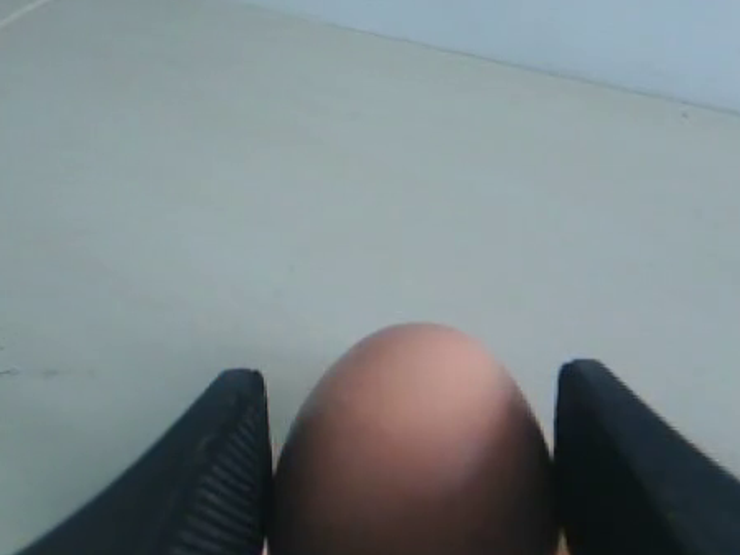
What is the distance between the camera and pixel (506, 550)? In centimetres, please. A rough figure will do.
About 10 centimetres
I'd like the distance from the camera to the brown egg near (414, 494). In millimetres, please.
About 101 millimetres
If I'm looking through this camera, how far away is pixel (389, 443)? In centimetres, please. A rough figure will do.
About 10 centimetres
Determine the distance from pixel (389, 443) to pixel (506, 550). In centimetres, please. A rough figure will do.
About 2 centimetres
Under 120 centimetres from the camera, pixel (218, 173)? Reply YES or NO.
YES
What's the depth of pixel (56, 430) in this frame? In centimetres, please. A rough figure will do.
About 39 centimetres
